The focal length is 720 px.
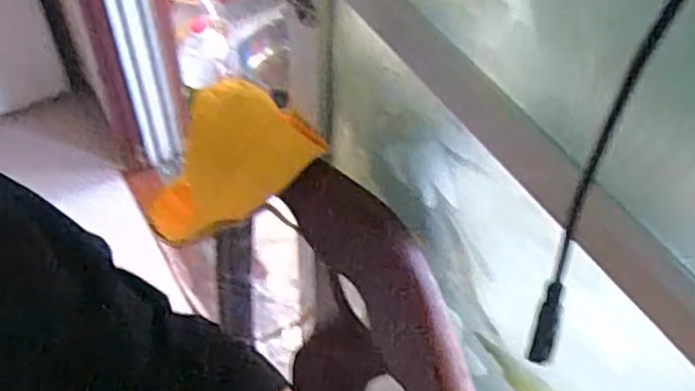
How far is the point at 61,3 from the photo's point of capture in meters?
1.541

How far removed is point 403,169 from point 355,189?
3.35 inches

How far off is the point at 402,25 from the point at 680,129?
8.76 inches

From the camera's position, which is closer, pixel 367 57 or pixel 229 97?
pixel 367 57

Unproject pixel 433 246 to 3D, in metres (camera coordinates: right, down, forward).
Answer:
(0.073, 0.043, 0.610)

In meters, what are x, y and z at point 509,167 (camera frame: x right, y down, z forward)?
(0.098, -0.017, 0.434)

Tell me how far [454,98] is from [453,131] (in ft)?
0.087

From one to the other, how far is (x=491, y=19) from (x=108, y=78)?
139.9 cm

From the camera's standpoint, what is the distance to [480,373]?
23.76 inches

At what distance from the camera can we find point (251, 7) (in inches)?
69.77

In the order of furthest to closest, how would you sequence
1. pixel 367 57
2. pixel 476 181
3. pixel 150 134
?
1. pixel 150 134
2. pixel 367 57
3. pixel 476 181

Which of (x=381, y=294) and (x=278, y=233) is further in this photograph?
(x=278, y=233)

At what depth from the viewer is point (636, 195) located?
14.23 inches

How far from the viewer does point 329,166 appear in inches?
26.69

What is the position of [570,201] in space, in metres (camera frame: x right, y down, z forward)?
(0.123, 0.003, 0.396)

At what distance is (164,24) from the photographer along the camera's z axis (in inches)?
62.13

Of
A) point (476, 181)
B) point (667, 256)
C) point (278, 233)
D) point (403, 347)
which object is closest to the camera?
point (667, 256)

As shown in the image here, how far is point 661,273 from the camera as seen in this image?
365 mm

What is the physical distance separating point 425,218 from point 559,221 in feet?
0.677

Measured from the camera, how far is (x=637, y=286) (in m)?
0.377

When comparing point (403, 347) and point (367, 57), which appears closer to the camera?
point (367, 57)

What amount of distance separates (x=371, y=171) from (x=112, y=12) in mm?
1026

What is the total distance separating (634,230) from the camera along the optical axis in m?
0.370
